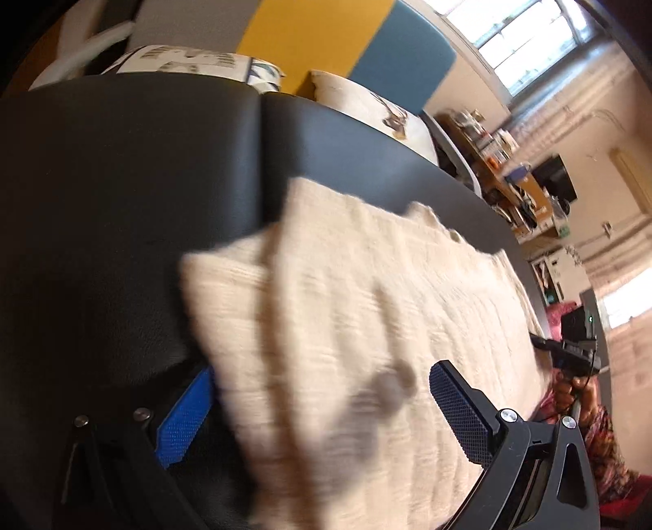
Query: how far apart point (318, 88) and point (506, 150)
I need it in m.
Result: That's roughly 1.189 m.
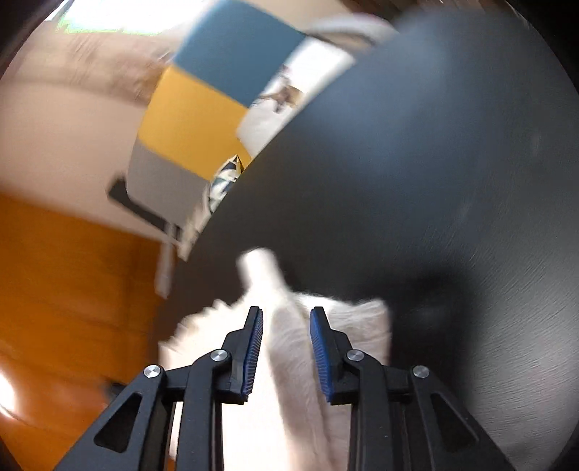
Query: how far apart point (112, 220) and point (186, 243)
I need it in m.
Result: That's roughly 1.029 m.
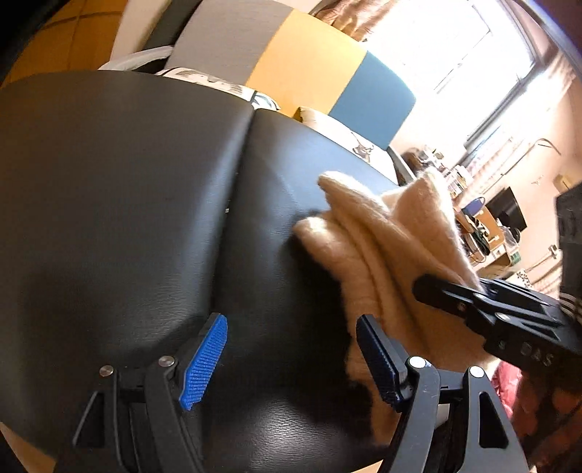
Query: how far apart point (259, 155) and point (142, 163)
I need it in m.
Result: That's roughly 0.146 m.
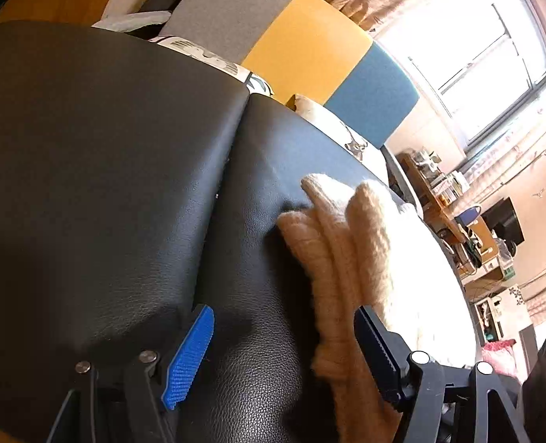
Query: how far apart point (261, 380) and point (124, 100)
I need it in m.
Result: That's roughly 0.280 m.
